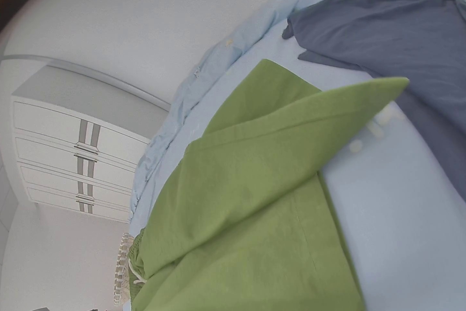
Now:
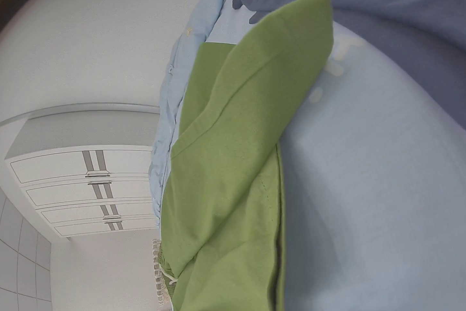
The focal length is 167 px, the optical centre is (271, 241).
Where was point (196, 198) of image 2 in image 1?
[208, 201]
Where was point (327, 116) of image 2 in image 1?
[360, 164]
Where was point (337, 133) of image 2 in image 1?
[366, 179]
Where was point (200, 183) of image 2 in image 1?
[218, 187]
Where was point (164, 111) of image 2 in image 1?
[175, 109]
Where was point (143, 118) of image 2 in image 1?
[149, 108]
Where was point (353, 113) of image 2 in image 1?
[382, 168]
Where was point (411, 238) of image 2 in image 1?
[414, 268]
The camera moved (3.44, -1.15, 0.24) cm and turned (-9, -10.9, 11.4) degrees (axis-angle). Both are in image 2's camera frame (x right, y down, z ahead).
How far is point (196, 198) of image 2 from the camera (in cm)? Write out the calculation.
Match in image 1: (208, 201)
Lens distortion: too large to triangulate
Estimated depth ≈ 16.0 cm
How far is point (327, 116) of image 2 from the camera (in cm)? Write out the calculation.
Match in image 1: (360, 164)
Lens distortion: too large to triangulate
Estimated depth ≈ 7.6 cm
